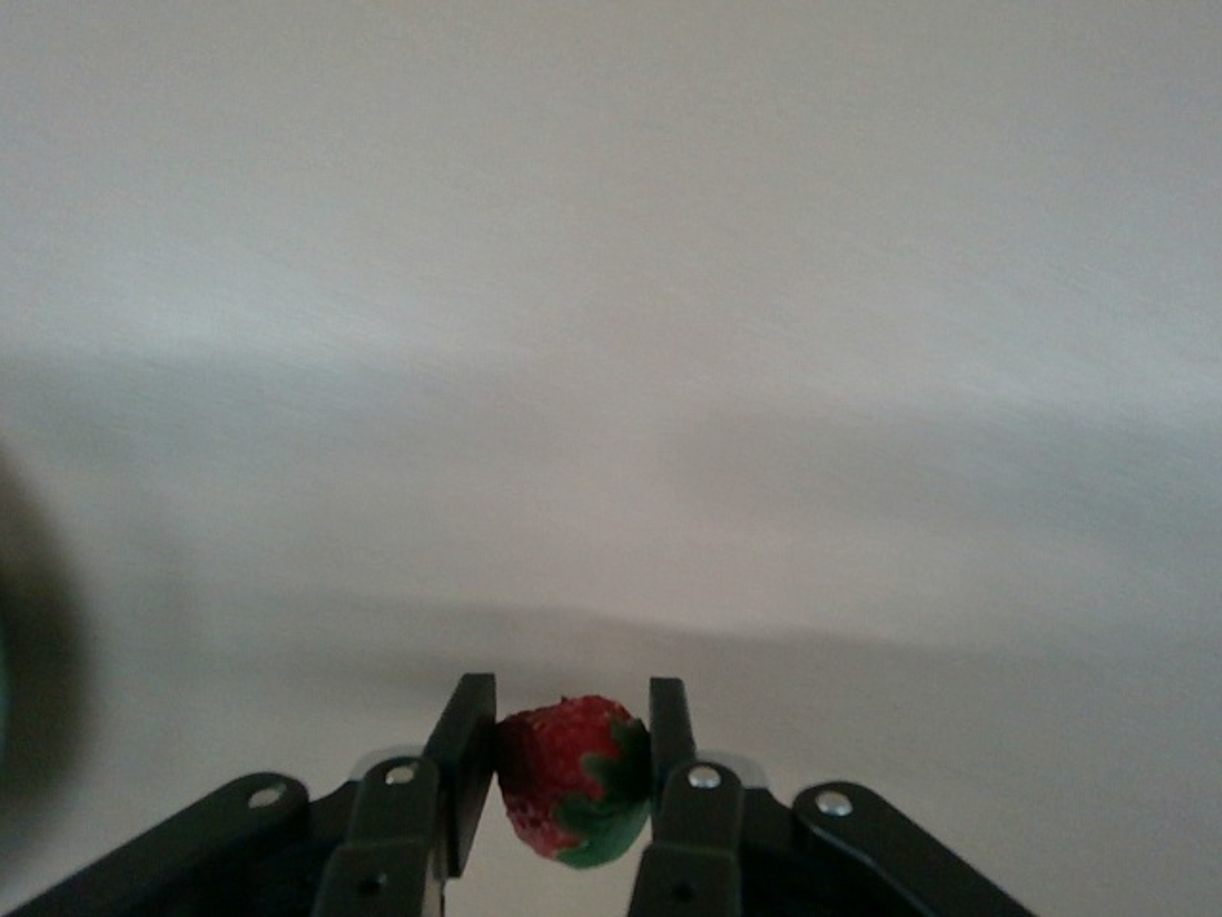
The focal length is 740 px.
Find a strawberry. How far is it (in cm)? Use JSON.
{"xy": [569, 778], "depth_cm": 13.7}
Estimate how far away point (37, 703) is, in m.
0.230
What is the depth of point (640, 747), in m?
0.144
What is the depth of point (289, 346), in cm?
21.5
